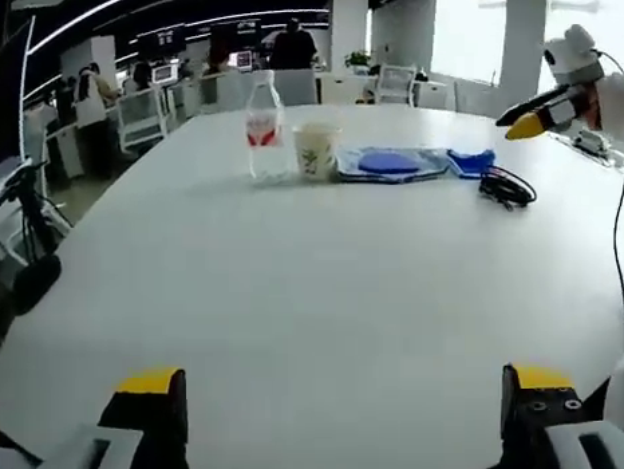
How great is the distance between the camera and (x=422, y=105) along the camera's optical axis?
3.016 metres

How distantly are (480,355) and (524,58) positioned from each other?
3.288 meters

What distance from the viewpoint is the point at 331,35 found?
4.402 m

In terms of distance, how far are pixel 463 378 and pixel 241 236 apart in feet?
0.883

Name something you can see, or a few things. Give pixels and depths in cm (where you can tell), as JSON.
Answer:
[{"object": "flat blue packet", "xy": [390, 165], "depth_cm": 46.1}, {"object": "crumpled blue cloth", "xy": [472, 161], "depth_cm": 47.9}, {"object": "thin black cord", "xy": [616, 256]}, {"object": "coiled black cable", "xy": [506, 186]}, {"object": "white table", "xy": [309, 316], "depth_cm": 22.8}, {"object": "paper cup", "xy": [315, 149], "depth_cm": 41.2}]

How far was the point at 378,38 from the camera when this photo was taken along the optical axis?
4739mm

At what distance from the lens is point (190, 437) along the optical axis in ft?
0.458

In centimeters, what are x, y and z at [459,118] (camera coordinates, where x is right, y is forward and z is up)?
(58.5, 96.5, 48.1)

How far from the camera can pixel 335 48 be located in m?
4.528

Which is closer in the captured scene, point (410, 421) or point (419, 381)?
point (410, 421)

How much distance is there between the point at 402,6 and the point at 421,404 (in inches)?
238.64

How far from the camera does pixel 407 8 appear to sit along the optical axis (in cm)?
376.2

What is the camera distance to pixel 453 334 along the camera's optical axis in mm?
202

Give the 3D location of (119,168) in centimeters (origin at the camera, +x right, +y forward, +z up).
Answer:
(-222.6, 263.6, 77.0)

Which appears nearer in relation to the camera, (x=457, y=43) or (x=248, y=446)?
(x=248, y=446)

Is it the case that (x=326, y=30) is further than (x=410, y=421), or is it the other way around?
(x=326, y=30)

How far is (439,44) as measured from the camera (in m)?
3.314

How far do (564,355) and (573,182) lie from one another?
62.4 cm
